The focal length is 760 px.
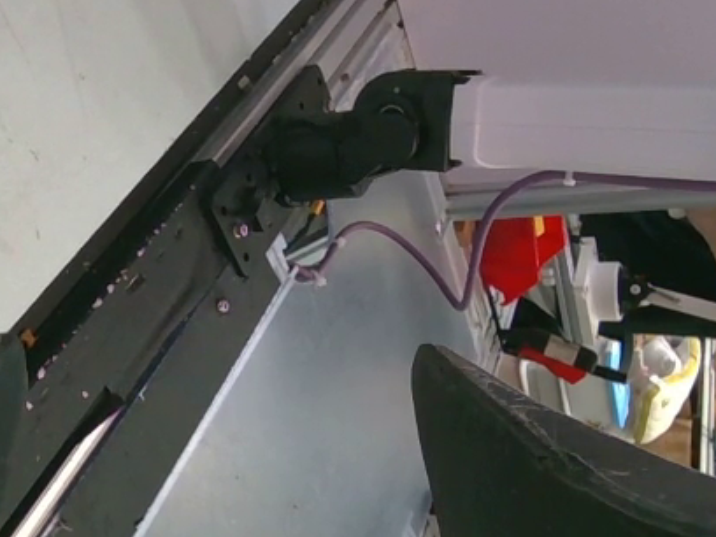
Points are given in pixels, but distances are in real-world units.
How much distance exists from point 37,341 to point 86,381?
0.132 feet

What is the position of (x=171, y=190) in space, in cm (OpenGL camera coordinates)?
(-12.0, 5.0, -46.9)

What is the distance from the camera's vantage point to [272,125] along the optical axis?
21.91 inches

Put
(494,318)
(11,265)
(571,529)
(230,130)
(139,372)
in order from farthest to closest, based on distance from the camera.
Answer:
(494,318) → (230,130) → (139,372) → (11,265) → (571,529)

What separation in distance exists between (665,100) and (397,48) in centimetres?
40.3

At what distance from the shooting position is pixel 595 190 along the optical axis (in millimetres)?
865

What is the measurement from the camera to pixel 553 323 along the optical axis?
1535mm

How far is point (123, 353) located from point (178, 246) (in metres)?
0.081

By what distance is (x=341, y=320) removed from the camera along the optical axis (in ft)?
2.197

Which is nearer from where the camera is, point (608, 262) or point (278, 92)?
point (278, 92)

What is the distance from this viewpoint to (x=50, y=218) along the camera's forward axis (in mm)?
376

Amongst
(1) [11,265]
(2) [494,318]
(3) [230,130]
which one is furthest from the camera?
(2) [494,318]

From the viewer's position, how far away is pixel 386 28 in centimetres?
78.1

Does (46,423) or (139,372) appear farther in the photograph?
(139,372)

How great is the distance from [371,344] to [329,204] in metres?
0.153

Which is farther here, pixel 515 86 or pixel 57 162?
pixel 515 86

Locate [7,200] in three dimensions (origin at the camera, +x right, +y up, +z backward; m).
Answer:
(-0.173, 0.034, -0.351)

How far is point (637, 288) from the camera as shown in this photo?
152.5cm

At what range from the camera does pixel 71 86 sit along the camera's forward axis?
0.391 metres

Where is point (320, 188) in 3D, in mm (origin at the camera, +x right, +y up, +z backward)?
(-29, 57, -543)

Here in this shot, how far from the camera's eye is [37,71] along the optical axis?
0.369 metres

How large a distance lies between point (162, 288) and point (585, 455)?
389mm

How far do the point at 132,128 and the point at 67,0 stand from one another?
0.082 meters
